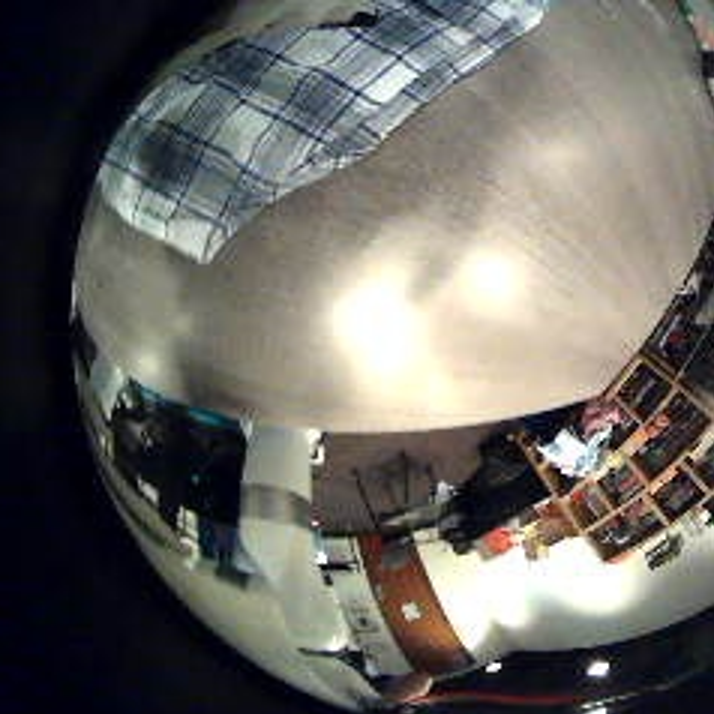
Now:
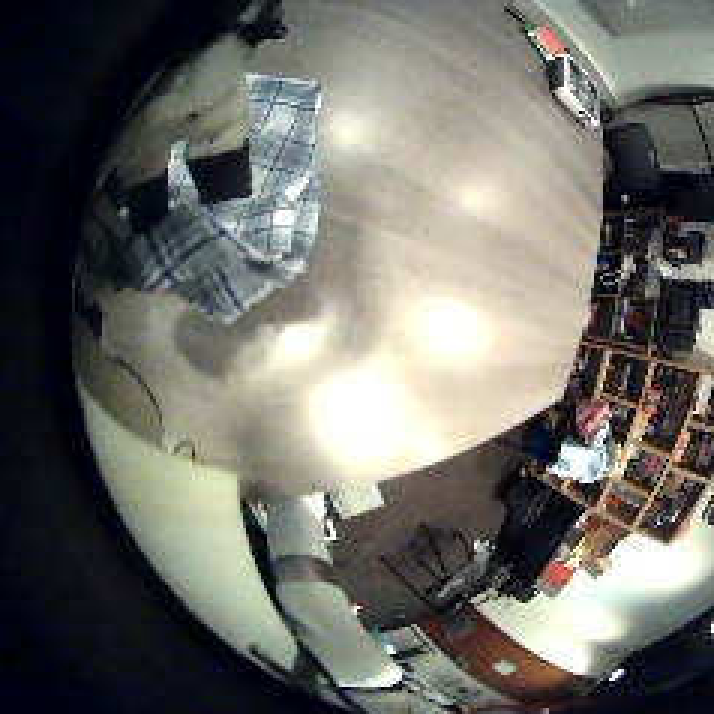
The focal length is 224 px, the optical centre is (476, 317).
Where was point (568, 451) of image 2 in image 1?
[565, 439]
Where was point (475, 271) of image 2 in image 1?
[596, 227]
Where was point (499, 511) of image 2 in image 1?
[474, 461]
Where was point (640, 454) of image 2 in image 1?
[623, 467]
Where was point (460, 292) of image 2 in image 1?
[572, 246]
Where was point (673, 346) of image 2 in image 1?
[700, 383]
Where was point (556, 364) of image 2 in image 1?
[613, 361]
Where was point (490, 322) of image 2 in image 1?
[584, 294]
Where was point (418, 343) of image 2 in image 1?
[503, 291]
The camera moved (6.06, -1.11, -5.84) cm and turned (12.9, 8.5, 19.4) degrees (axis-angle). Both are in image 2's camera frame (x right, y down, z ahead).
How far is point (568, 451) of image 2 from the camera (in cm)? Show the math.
In image 1: (565, 439)
Lens distortion: too large to triangulate
Depth by eye: about 106.3 cm
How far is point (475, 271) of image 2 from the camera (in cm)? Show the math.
In image 1: (596, 227)
Lens distortion: too large to triangulate
Depth by eye: about 29.0 cm
